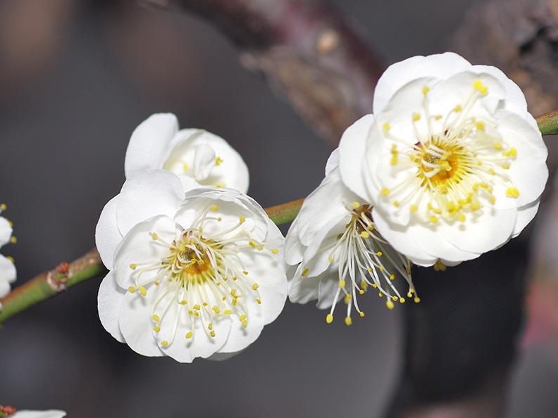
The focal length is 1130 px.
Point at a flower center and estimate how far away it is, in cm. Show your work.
Position in the image: (199, 277)
Endpoints: (153, 323), (247, 230)
Size in pixels = √((247 − 153)² + (323 − 230)²) = 132 px
Actual size ≈ 1.7 cm
Distance from the camera = focal length × actual size ÷ size in pixels = 1130 × 1.7 ÷ 132 = 14.6 cm
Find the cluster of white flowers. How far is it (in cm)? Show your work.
Position in the image: (339, 235)
Endpoints: (98, 293), (538, 134)
Size in pixels = √((538 − 98)² + (293 − 134)²) = 468 px
Actual size ≈ 5.7 cm
Distance from the camera = focal length × actual size ÷ size in pixels = 1130 × 5.7 ÷ 468 = 13.8 cm
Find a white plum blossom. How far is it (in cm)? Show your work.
Position in the image: (445, 159)
Endpoints: (420, 58), (470, 259)
Size in pixels = √((470 − 420)² + (259 − 58)²) = 207 px
Actual size ≈ 2.4 cm
Distance from the camera = focal length × actual size ÷ size in pixels = 1130 × 2.4 ÷ 207 = 13.1 cm
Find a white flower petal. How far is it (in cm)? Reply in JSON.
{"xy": [110, 306], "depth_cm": 14.1}
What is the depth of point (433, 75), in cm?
13.1
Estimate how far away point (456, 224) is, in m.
0.132
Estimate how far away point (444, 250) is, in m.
0.131
